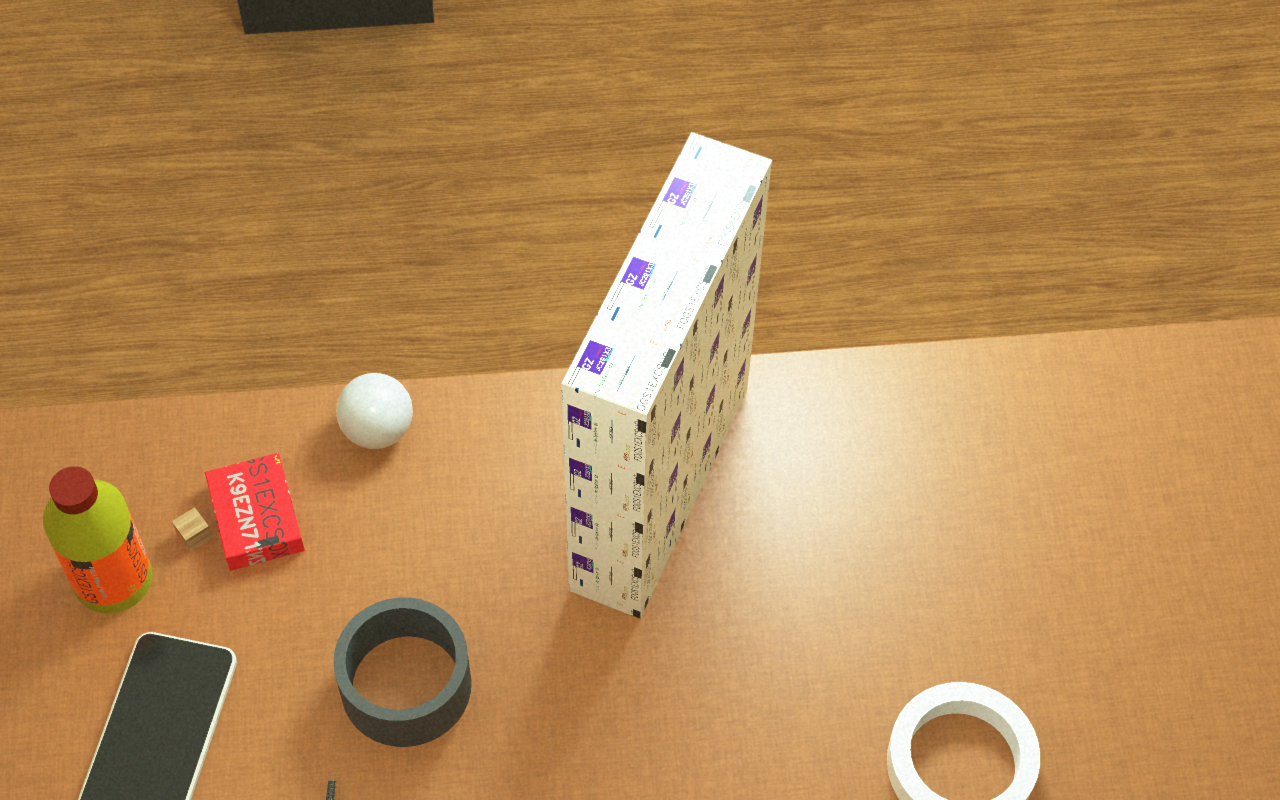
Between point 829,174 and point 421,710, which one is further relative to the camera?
point 829,174

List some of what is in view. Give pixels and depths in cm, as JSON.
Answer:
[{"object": "bottle", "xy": [96, 541], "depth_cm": 148.2}]

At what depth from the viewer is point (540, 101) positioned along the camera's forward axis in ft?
9.577

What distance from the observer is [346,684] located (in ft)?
4.890

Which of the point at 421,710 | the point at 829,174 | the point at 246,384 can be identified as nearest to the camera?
the point at 421,710

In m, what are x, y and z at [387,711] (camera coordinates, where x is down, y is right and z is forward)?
(0.212, -0.172, 1.481)

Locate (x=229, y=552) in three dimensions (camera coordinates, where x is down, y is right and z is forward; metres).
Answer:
(0.110, -0.296, 1.570)

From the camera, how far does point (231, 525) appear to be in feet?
5.186

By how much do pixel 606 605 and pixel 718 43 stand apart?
1.542 metres

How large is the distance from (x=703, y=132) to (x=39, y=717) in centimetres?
157.1

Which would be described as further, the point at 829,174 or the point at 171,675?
the point at 829,174

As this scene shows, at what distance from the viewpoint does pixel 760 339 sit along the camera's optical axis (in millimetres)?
2731

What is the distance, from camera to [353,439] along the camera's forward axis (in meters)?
1.611

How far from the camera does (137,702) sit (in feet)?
5.002

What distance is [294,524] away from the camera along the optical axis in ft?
5.189

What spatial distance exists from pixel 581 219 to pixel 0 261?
744 mm

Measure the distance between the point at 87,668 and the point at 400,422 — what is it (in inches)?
11.18

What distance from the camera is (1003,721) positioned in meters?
1.514
